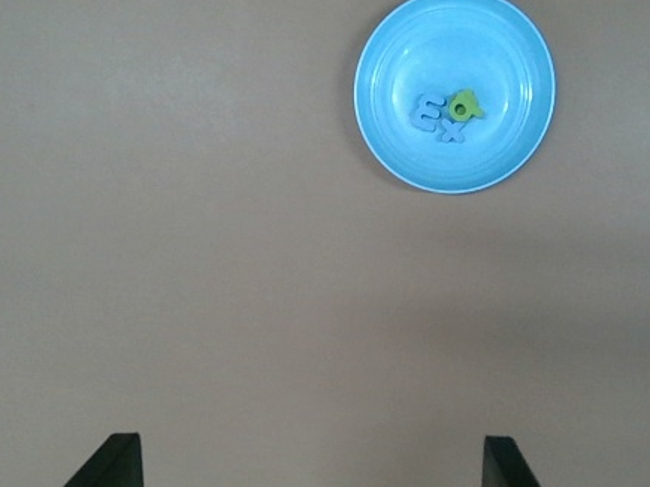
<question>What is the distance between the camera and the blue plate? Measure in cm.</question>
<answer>59.2</answer>
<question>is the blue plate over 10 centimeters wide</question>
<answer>yes</answer>
